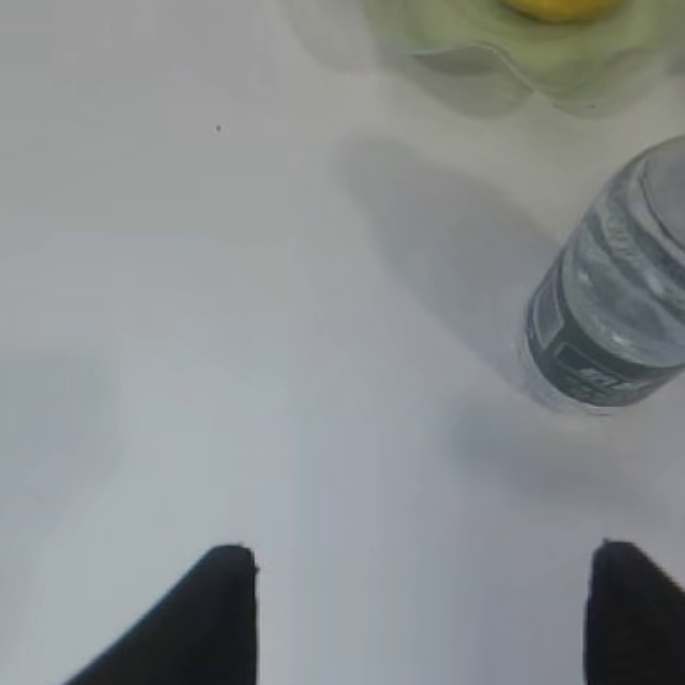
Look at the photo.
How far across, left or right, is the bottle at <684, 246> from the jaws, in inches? It's 2.7 inches to the right.
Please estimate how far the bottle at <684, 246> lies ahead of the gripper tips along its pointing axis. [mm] The bottle at <684, 246>: 132 millimeters.
